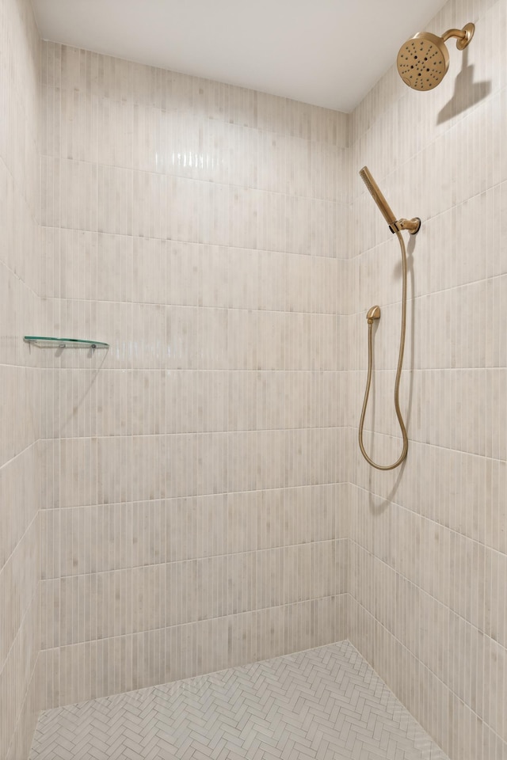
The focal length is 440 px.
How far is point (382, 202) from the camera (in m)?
1.550
